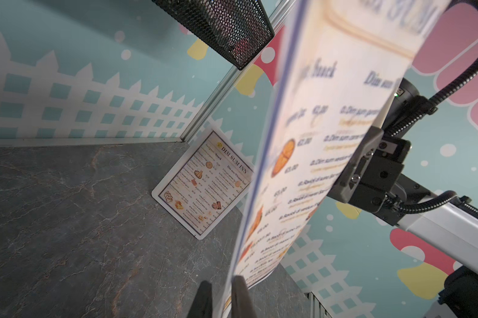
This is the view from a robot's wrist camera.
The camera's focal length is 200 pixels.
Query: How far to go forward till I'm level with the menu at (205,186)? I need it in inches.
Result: ~14.1 in.
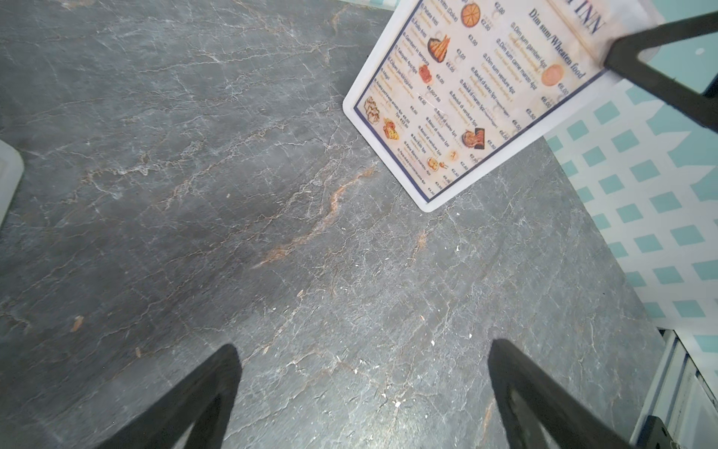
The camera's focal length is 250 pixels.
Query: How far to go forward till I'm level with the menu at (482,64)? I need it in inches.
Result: ~7.4 in.
